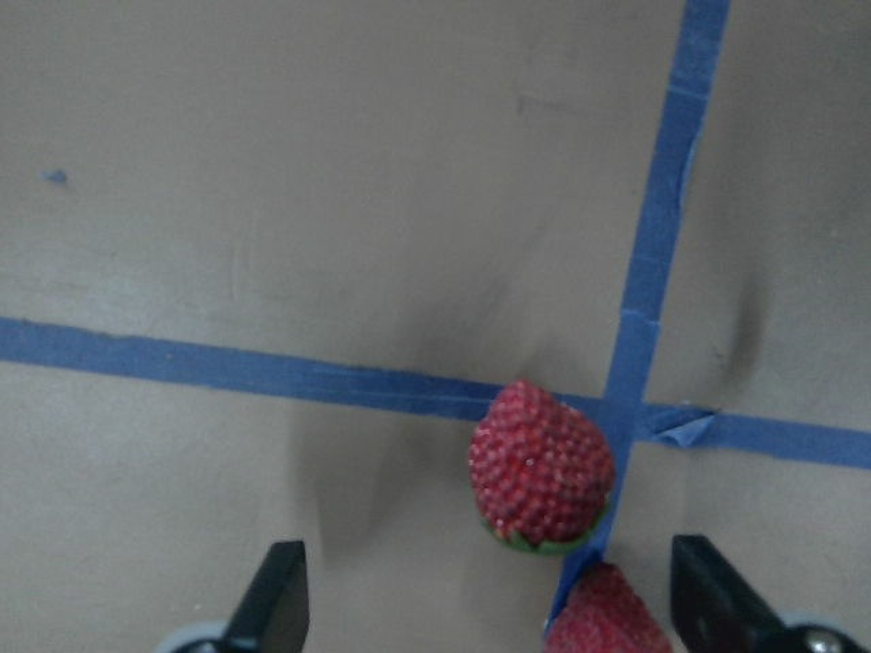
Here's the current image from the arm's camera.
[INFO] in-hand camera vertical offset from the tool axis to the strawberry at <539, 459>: 35 mm up
